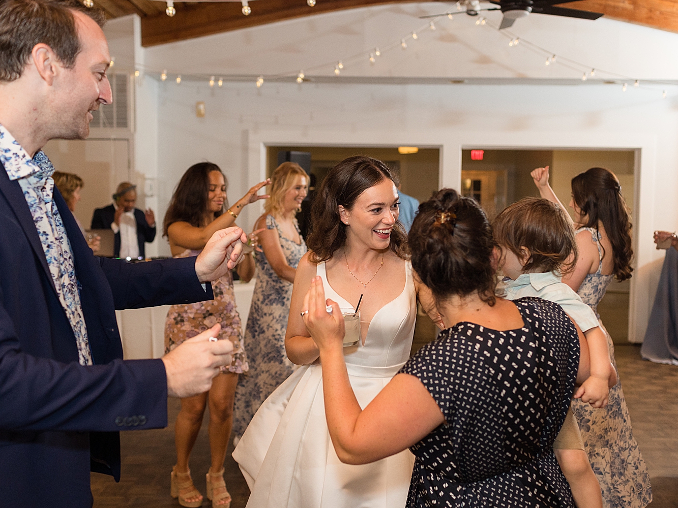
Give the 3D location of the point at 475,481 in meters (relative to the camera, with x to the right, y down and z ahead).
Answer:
(0.27, 0.46, 1.20)

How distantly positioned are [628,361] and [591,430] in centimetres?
398

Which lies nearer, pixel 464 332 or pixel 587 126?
pixel 464 332

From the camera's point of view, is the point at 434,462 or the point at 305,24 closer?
the point at 434,462

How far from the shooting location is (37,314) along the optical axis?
43.0 inches

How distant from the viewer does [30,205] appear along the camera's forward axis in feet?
3.85

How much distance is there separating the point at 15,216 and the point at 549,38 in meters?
6.01

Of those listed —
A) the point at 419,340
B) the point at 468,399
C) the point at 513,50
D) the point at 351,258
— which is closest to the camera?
the point at 468,399

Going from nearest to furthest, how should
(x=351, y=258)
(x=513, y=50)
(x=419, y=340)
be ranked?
(x=351, y=258) → (x=513, y=50) → (x=419, y=340)

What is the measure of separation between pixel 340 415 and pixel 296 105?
5716 mm

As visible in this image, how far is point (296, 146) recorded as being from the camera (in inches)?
268

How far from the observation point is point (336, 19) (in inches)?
242

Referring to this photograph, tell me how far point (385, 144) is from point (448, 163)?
2.33 feet

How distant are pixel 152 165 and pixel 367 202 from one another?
514 centimetres

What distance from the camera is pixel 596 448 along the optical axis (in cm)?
241

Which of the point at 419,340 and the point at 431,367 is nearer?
the point at 431,367

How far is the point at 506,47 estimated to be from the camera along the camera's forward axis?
605 centimetres

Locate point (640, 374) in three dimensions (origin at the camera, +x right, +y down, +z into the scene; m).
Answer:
(2.74, 1.09, 5.41)

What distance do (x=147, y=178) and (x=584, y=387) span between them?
580cm

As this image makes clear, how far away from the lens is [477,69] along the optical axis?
19.9ft

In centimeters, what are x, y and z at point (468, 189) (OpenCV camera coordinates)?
(167, -84, 772)

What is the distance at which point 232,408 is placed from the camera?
2990 millimetres

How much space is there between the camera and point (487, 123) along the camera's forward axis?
6.50 m
